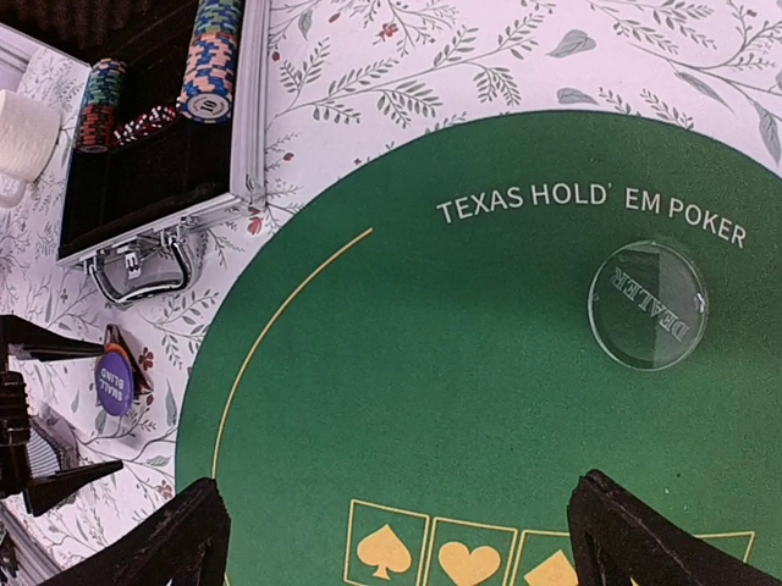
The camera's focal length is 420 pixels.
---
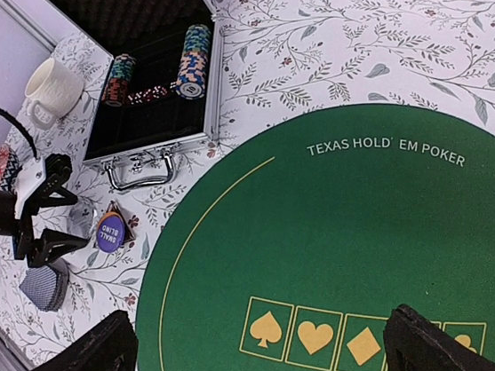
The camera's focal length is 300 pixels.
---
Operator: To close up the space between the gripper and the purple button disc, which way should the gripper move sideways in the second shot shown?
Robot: left
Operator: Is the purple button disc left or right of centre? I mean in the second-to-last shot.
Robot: left
